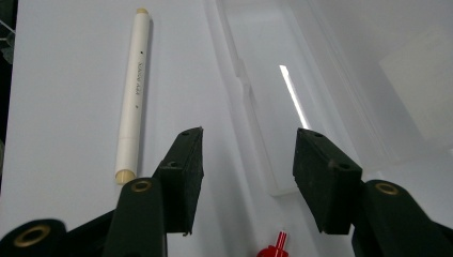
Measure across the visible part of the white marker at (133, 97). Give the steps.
Real size ≈ 1.3 cm
Opposite edges: (124, 96), (143, 98)
Size in the image = √((143 − 124)² + (98 − 96)²) = 19 px
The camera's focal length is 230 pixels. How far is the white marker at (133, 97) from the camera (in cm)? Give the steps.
Depth = focal length × real size ÷ size in the image = 230 × 1.3 ÷ 19 = 15.7 cm
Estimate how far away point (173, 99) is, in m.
0.17
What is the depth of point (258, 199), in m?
0.15
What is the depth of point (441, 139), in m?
0.13
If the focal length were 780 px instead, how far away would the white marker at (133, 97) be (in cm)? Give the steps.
Depth = focal length × real size ÷ size in the image = 780 × 1.3 ÷ 19 = 53.4 cm
